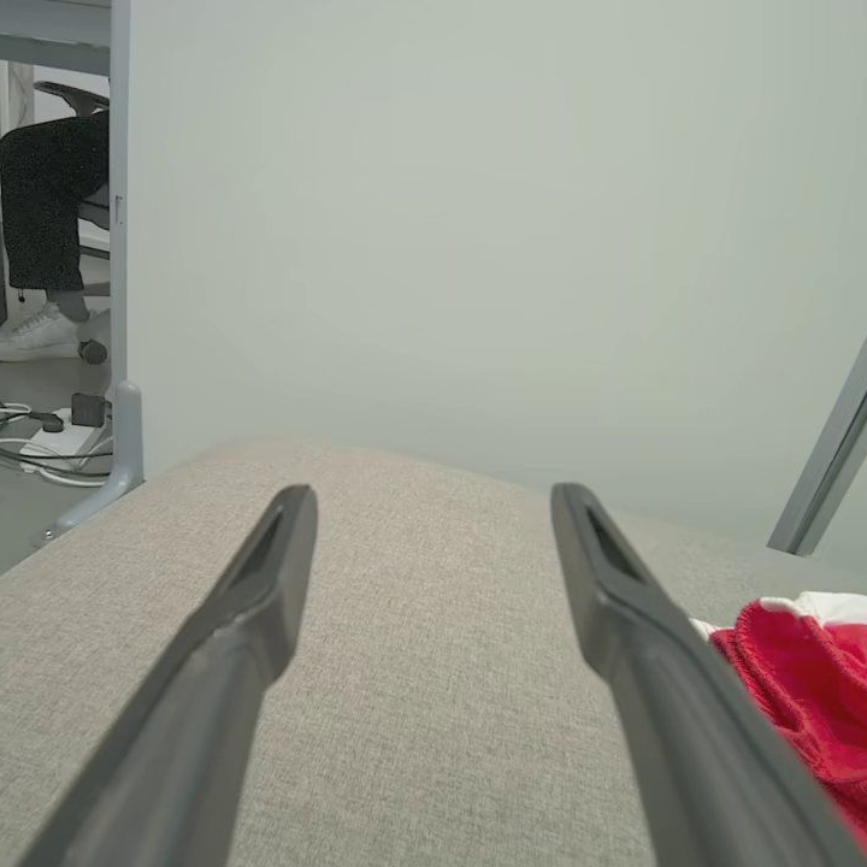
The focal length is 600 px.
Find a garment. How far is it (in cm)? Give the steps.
Location: (53, 154)
Edge pixels: (53, 121), (53, 300)
Size in pixels = 300 - 121 = 179 px
True size ≈ 46.0 cm
Distance = focal length * true size / size in pixels = 600 * 46.0 / 179 = 154.2 cm
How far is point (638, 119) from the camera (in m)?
0.622
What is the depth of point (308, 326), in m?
0.757
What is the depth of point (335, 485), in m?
0.462
